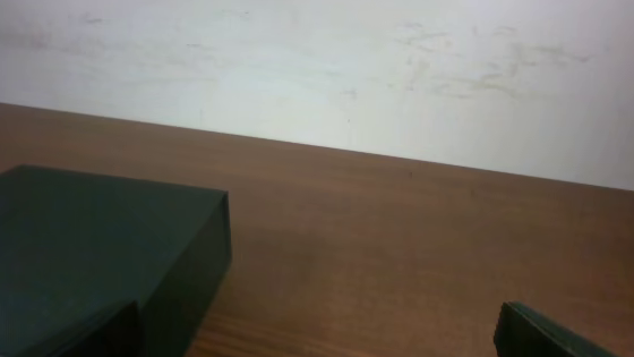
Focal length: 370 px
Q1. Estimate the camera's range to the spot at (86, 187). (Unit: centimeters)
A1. Approx. 31.5 centimeters

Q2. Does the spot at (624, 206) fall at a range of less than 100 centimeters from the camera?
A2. Yes

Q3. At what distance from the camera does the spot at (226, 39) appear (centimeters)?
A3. Approx. 59.6 centimeters

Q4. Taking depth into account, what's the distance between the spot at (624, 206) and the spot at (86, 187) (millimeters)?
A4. Approx. 670 millimeters

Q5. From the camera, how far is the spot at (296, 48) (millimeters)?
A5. Approx. 580 millimeters

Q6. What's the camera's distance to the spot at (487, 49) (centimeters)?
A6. Approx. 52.4 centimeters

